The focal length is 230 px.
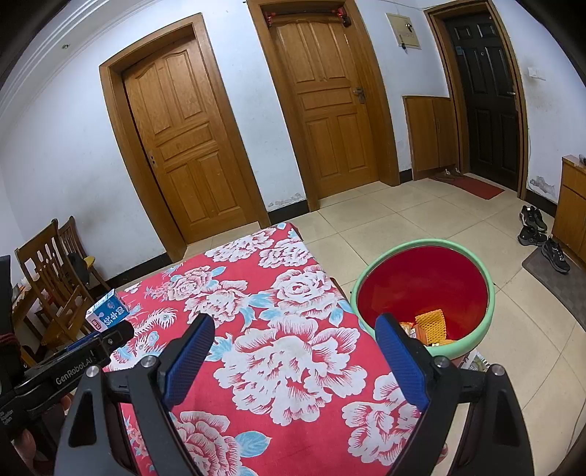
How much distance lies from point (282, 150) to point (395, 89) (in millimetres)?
1248

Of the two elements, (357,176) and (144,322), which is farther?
(357,176)

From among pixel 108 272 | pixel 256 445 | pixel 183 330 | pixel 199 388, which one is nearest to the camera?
pixel 256 445

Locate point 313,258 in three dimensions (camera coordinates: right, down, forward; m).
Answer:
(0.036, 0.007, 0.408)

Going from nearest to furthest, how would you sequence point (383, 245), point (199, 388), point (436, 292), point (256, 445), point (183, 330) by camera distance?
point (256, 445)
point (199, 388)
point (183, 330)
point (436, 292)
point (383, 245)

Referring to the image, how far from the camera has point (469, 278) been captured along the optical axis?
12.37 inches

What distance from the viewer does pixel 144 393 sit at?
0.051m

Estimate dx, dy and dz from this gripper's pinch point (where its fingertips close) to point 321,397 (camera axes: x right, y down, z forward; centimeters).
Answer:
(2.8, 11.1, 6.7)

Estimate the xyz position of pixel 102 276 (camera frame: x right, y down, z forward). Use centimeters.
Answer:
(-203.8, 23.3, 175.1)

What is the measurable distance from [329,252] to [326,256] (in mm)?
46

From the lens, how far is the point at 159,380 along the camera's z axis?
62mm

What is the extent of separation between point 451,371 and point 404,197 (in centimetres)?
198.7

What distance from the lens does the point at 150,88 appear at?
126.8 cm

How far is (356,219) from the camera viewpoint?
64.95 inches

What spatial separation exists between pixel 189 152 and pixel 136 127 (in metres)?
0.631

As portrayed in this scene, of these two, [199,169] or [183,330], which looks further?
[199,169]

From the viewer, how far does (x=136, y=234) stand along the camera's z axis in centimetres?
167.9

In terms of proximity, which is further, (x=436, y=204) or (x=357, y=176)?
(x=357, y=176)

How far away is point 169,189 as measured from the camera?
1.812 m

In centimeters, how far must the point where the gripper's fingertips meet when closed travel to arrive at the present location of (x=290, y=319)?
18.0

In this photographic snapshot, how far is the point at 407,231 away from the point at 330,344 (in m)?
1.323

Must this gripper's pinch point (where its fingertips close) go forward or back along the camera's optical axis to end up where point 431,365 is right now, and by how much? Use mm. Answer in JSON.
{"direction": "back", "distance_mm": 64}

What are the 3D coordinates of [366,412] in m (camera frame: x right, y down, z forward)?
(0.069, 0.151, 0.168)

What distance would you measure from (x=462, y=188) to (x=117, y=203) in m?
3.165

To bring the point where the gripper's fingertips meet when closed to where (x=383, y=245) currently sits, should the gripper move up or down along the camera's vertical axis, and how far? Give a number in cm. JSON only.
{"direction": "up", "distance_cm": 9.0}

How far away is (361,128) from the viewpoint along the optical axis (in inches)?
74.38

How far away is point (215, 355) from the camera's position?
0.278 metres
